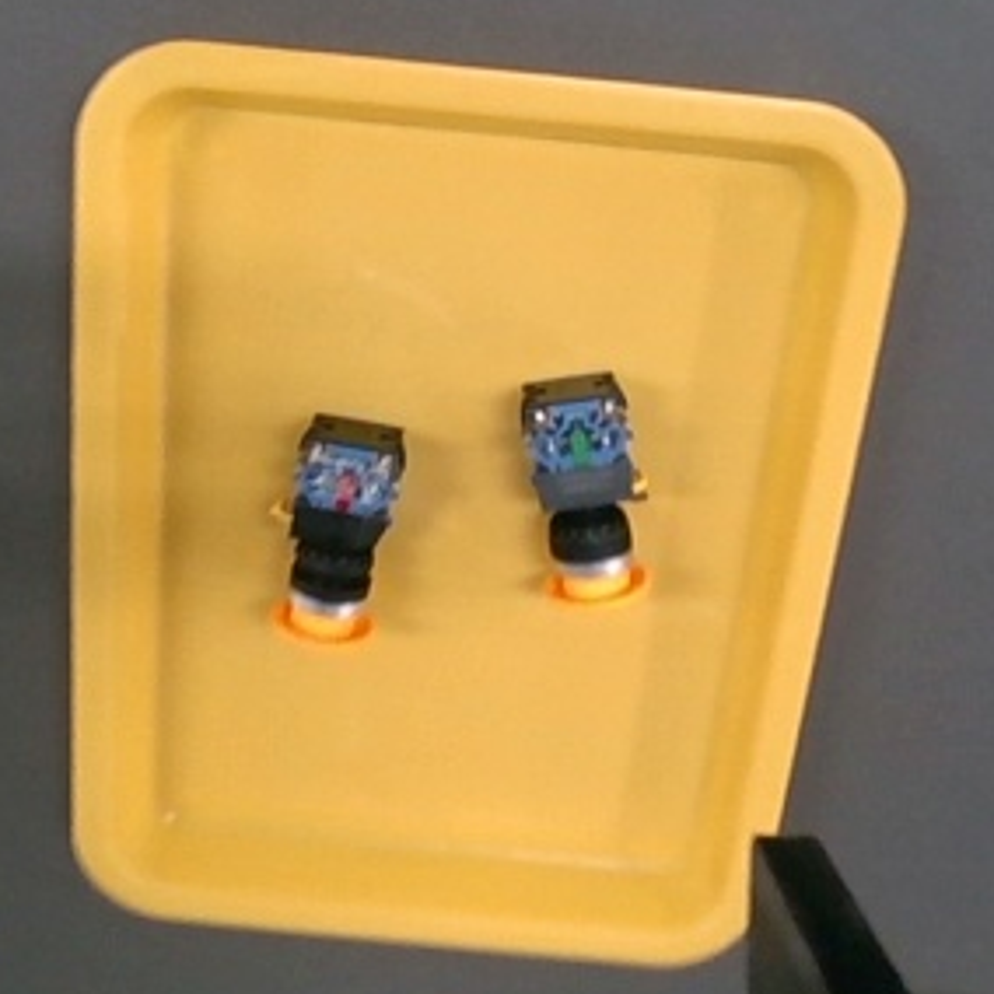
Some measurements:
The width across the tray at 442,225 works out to 26.8 centimetres.
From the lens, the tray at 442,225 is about 46.5 centimetres away.
